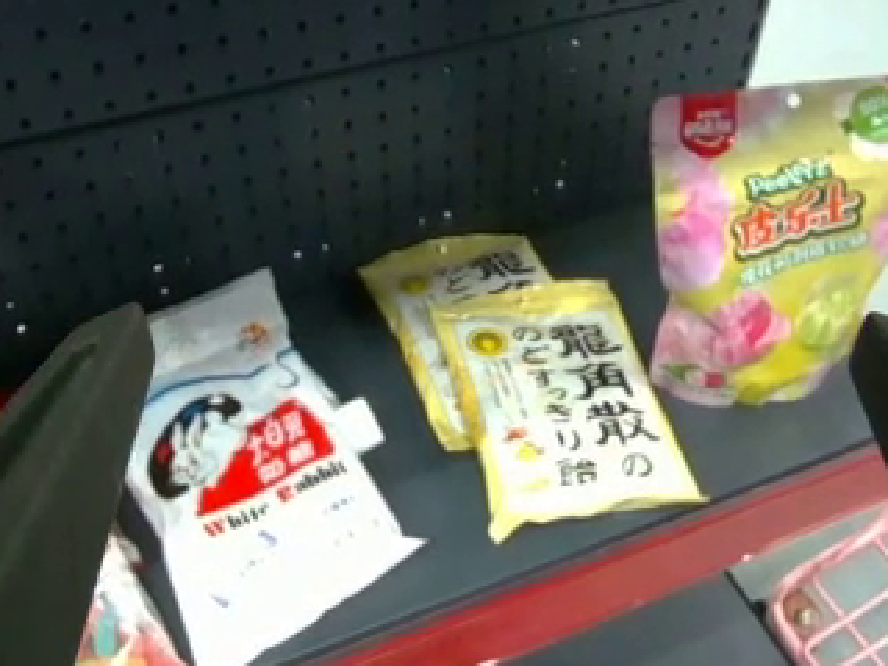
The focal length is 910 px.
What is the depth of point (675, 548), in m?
0.54
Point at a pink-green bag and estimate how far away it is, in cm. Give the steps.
Location: (792, 242)
Endpoints: (795, 84), (795, 398)
Size in pixels = 398 − 84 = 314 px
Actual size ≈ 20.0 cm
Depth = focal length × actual size / size in pixels = 910 × 20.0 / 314 = 58.0 cm
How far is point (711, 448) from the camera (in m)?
0.58
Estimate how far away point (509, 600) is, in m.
0.51
